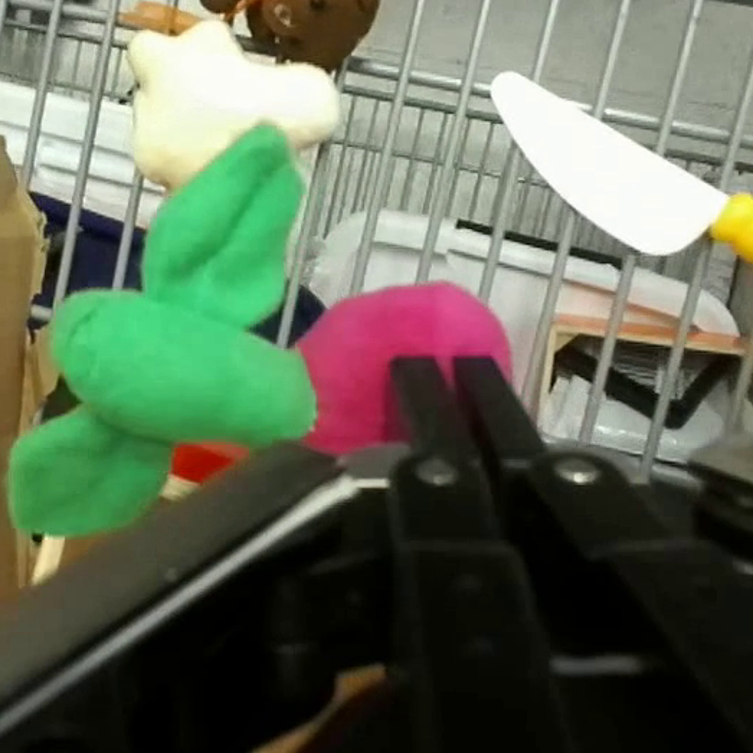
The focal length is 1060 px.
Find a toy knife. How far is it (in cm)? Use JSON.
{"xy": [627, 189], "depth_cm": 31.6}
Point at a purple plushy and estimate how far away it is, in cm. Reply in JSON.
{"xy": [435, 323], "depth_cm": 18.1}
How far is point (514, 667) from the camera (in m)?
0.09
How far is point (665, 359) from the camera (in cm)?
67.3
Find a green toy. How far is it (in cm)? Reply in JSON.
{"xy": [179, 380], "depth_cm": 16.0}
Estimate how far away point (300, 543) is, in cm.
11.4
